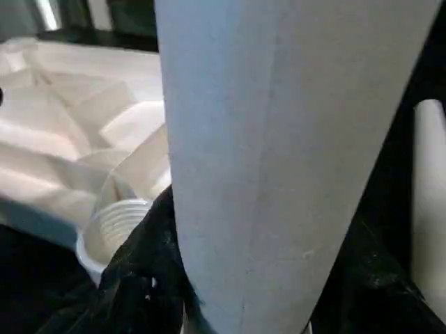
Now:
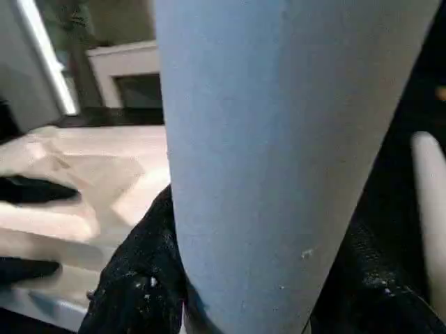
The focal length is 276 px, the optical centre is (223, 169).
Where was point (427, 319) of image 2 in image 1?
on the gripper
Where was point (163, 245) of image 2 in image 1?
on the gripper
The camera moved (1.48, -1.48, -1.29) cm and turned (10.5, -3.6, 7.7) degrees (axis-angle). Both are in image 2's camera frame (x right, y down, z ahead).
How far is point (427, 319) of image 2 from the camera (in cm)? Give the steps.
Same point in image 1: it moves with the camera, so can't triangulate
Depth ≈ 5.5 cm
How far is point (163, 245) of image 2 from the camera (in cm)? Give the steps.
Same point in image 1: it moves with the camera, so can't triangulate
Depth ≈ 7.2 cm
